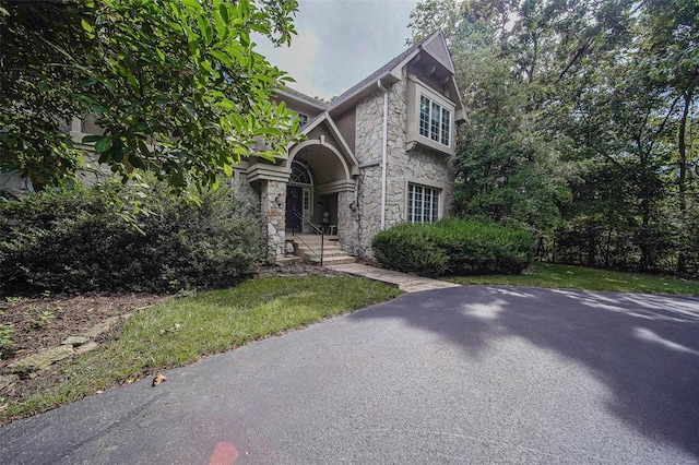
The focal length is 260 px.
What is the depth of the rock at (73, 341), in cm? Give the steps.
Edges: (62, 341), (88, 341)
Actual span ≈ 29.7 cm
Span in pixels = 88 - 62 = 26 px
Distance from the camera = focal length × actual span / span in pixels = 260 × 29.7 / 26 = 297.0 cm
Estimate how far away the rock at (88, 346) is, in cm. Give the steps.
Edges: (74, 353), (98, 343)
Actual span ≈ 27.8 cm
Span in pixels = √((98 - 74)² + (353 - 343)²) = 26 px
Distance from the camera = focal length × actual span / span in pixels = 260 × 27.8 / 26 = 278.0 cm
